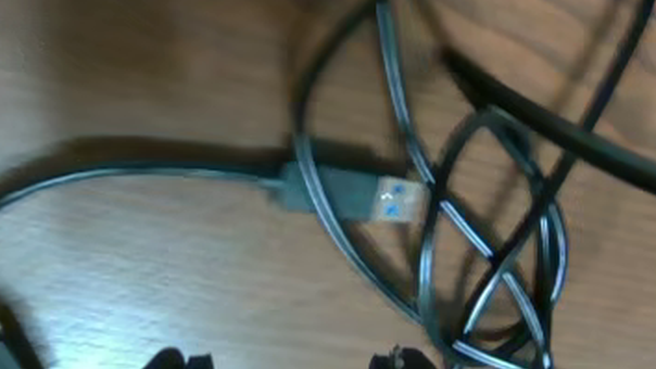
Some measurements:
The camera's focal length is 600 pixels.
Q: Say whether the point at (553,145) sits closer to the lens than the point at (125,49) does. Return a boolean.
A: False
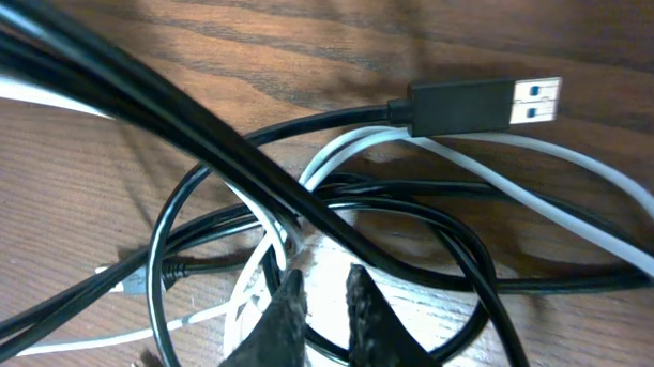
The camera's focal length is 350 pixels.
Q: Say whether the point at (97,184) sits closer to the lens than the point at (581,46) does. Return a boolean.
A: False
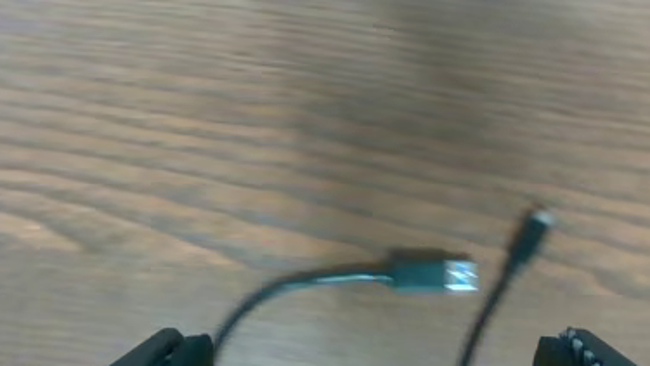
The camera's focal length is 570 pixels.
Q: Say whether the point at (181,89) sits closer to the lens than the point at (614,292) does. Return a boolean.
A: False
